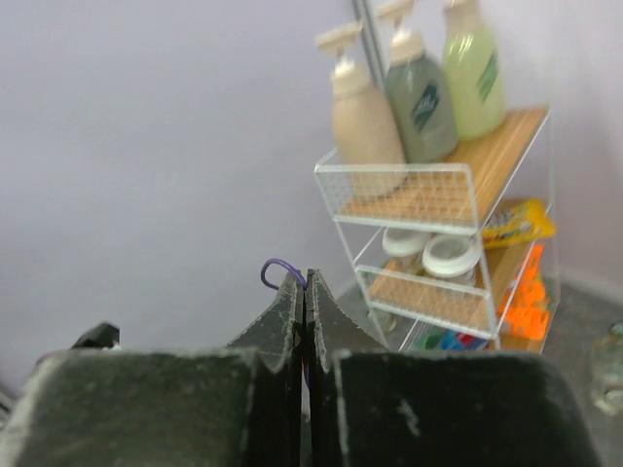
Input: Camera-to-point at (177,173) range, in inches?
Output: Approx. 29.6 inches.
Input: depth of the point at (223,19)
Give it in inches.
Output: Approx. 28.3 inches.
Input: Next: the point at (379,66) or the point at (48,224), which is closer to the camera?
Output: The point at (48,224).
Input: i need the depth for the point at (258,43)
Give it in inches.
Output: Approx. 30.2 inches.
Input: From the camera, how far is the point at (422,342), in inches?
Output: Approx. 27.5 inches.
